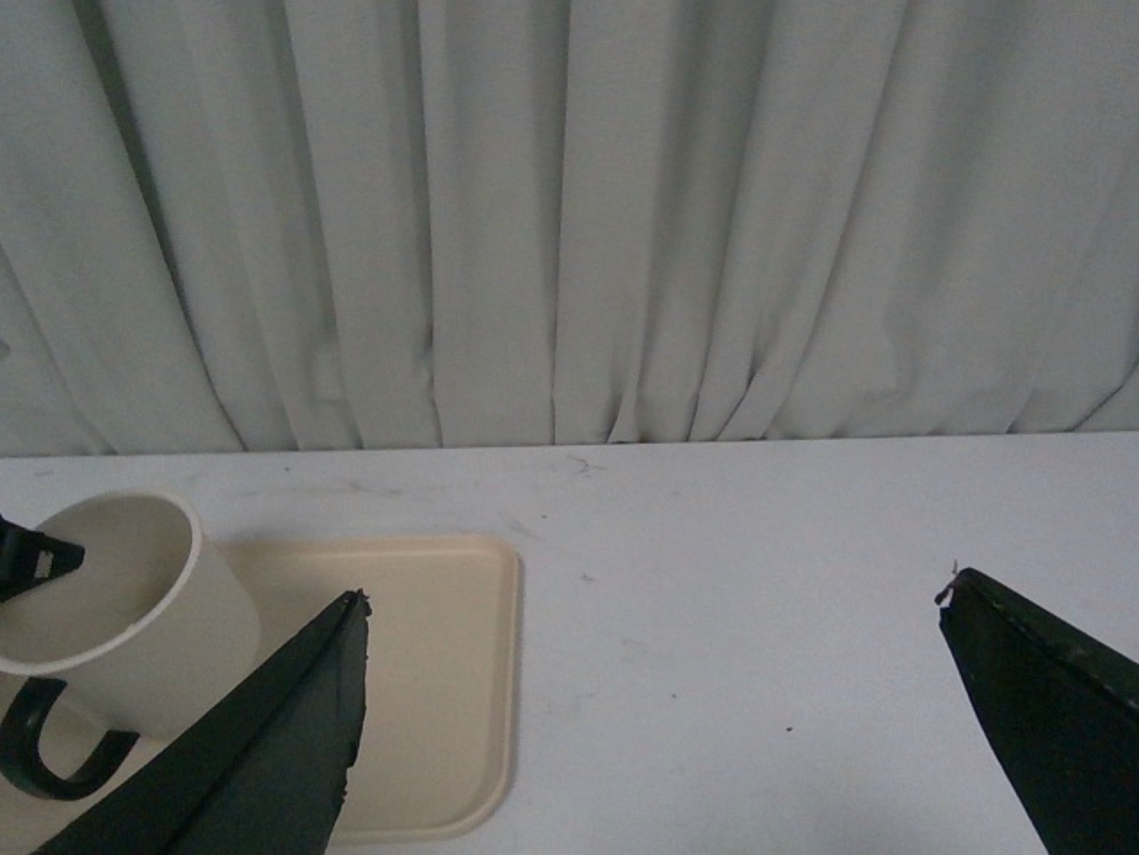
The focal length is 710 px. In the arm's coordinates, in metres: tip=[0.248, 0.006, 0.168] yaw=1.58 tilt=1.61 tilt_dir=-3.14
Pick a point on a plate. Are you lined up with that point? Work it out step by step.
Plate: pixel (447, 677)
Going straight down, the gripper lands: below the image
Error right in the image ≈ -0.084 m
Error up in the image ≈ 0.220 m
Image right, in the arm's axes = (cos(yaw), sin(yaw)) = (cos(1.58), sin(1.58)) = (-0.009, 1.000)
Image up, in the arm's axes = (-sin(yaw), cos(yaw)) = (-1.000, -0.009)
Move = error right · image right + error up · image up = -0.084 · (-0.009, 1.000) + 0.220 · (-1.000, -0.009) = (-0.219, -0.086) m
Goal = tip + move = (0.248, 0.006) + (-0.219, -0.086) = (0.029, -0.080) m
Distance to move = √((-0.219)² + (-0.086)²) = 0.235 m
Lined up (within 0.02 m)? 0.235 ≥ 0.02, so no
